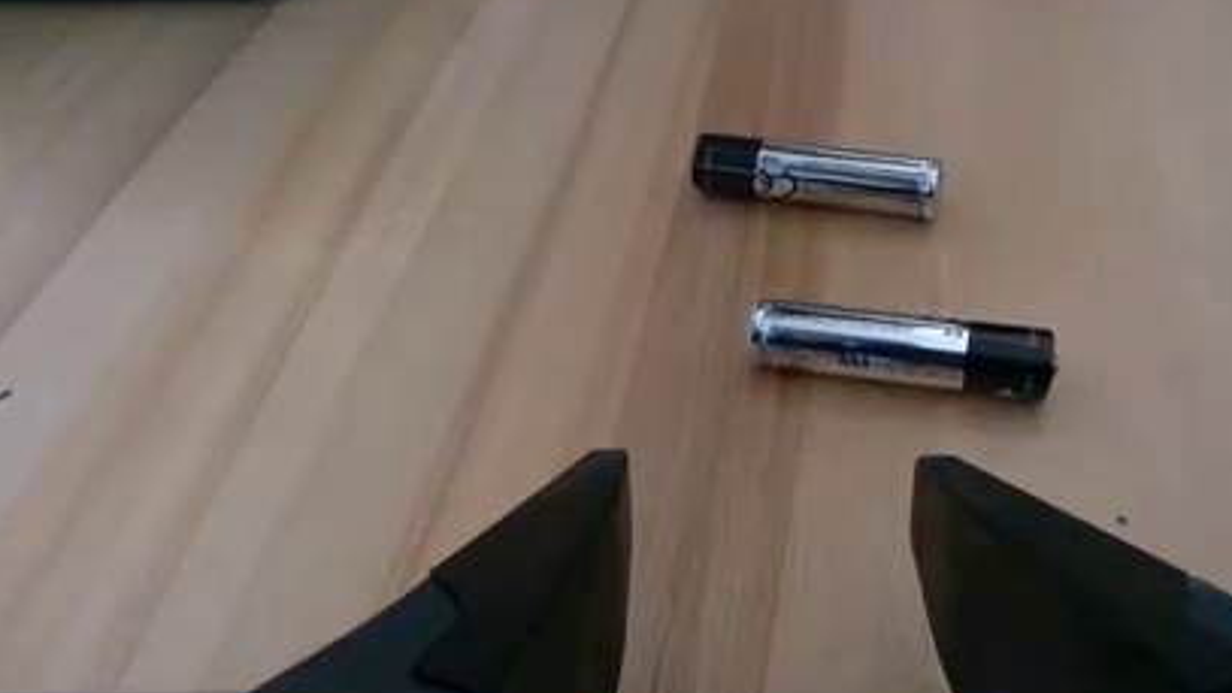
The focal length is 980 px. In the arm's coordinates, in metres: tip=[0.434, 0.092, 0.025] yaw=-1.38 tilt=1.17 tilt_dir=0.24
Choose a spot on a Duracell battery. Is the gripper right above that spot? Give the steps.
Duracell battery: at (985, 358)
Going straight down, the gripper lands at: (776, 601)
Error right in the picture ≈ 0.031 m
Error up in the picture ≈ 0.031 m
Picture right, in the arm's axes = (cos(yaw), sin(yaw)) = (cos(-1.38), sin(-1.38)) = (0.190, -0.982)
Picture up, in the arm's axes = (-sin(yaw), cos(yaw)) = (0.982, 0.190)
Move = error right × picture right + error up × picture up = 0.031 × (0.190, -0.982) + 0.031 × (0.982, 0.190) = (0.036, -0.025) m
Goal = tip + move = (0.434, 0.092) + (0.036, -0.025) = (0.470, 0.067) m
Length of the move = √(0.036² + (-0.025)²) = 0.044 m
Lined up (within 0.02 m)? 0.044 ≥ 0.02, so no
